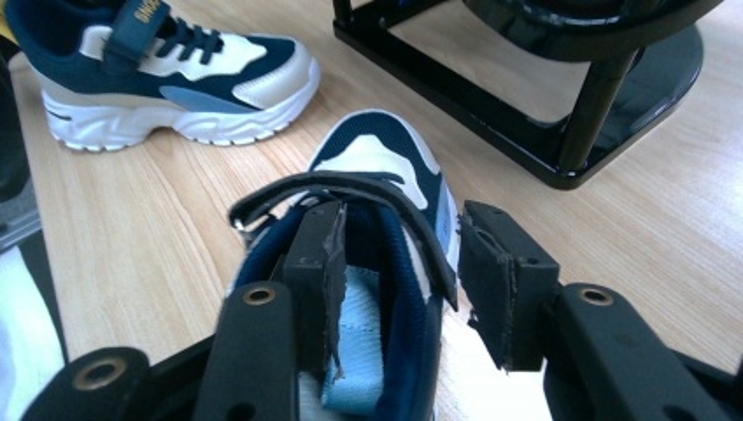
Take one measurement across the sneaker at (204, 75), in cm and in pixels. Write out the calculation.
Physical size ≈ 19.5 cm
Opposite edges: (37, 75), (319, 75)
Size in the image = 319 - 37 = 282 px
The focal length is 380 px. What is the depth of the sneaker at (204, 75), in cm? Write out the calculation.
Depth = focal length · physical size / size in the image = 380 · 19.5 / 282 = 26.3 cm
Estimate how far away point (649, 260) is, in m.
0.20
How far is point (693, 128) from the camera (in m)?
0.25
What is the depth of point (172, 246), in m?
0.24
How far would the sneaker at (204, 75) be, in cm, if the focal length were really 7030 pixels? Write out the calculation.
Depth = focal length · physical size / size in the image = 7030 · 19.5 / 282 = 486.1 cm
